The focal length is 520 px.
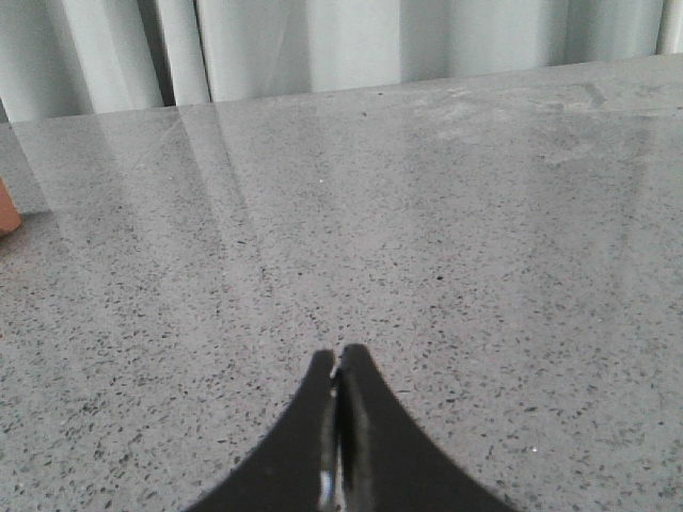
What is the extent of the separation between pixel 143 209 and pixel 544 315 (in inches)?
12.00

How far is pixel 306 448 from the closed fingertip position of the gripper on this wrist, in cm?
4.3

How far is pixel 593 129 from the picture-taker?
17.40 inches

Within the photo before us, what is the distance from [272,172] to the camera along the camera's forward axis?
17.59 inches

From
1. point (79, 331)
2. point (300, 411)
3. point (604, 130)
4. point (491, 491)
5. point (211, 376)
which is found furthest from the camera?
point (604, 130)

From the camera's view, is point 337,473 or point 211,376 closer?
point 337,473

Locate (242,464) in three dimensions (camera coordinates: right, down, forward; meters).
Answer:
(-0.014, 0.030, 0.072)

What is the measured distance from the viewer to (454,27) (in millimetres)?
625

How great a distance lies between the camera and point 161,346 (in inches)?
10.10

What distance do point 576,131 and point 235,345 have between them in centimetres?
34.5

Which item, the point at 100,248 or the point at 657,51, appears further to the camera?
the point at 657,51

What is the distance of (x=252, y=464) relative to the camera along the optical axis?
7.2cm

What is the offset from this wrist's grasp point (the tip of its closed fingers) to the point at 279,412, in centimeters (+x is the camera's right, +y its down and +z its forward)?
(-2.8, 3.6, 9.5)

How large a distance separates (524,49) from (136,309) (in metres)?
0.55

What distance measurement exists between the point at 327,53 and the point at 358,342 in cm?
49.0

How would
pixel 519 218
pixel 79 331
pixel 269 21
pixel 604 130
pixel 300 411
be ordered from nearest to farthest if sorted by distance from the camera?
1. pixel 300 411
2. pixel 79 331
3. pixel 519 218
4. pixel 604 130
5. pixel 269 21

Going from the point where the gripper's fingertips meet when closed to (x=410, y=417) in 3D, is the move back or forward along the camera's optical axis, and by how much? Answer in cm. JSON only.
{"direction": "back", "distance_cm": 3.3}

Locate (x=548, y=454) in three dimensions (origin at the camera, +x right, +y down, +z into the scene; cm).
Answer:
(7.0, 7.3, 18.2)

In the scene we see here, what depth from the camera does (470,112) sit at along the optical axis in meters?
0.52

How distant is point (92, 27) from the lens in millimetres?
609

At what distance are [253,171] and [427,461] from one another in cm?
40.5

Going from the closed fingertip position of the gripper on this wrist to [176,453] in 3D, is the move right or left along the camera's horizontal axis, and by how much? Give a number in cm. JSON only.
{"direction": "left", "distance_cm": 6.5}

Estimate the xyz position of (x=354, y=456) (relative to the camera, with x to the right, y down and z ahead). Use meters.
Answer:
(0.001, 0.034, 0.083)

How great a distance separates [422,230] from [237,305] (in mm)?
123

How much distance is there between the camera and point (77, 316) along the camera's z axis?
11.38 inches

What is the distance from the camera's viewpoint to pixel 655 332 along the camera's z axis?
228mm

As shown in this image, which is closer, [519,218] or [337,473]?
[337,473]
